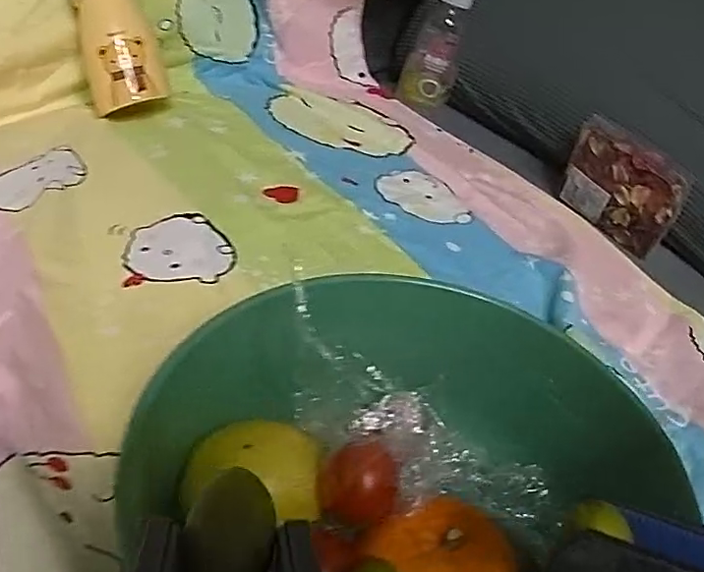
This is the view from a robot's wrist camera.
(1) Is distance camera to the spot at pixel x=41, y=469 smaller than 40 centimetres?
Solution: Yes
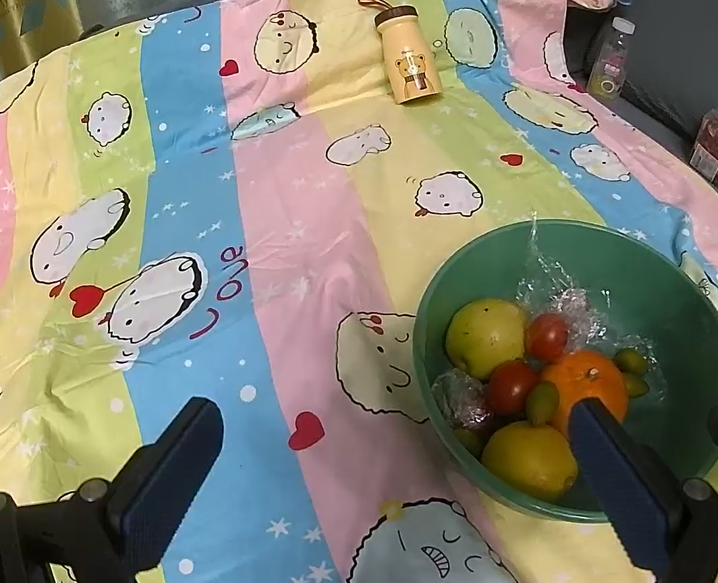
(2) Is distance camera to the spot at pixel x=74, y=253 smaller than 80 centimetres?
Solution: Yes
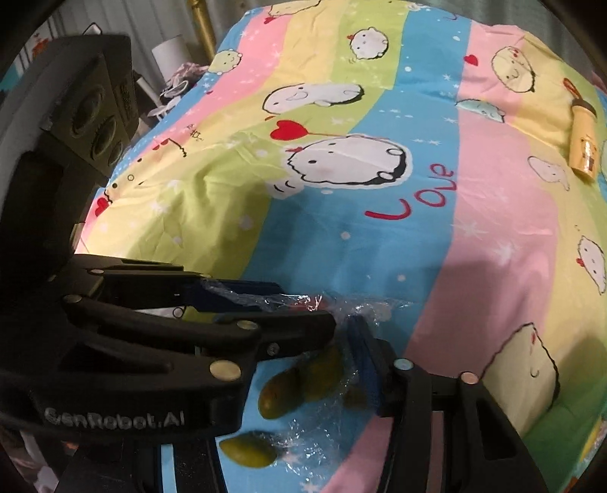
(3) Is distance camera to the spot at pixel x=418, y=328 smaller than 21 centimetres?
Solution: Yes
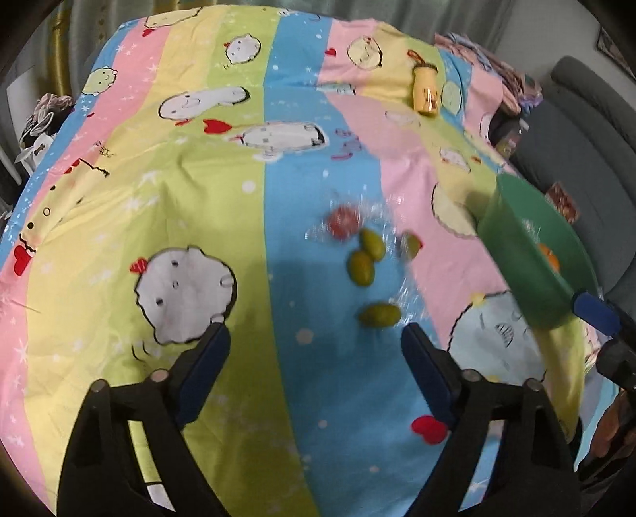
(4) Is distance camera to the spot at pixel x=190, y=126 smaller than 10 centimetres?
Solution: No
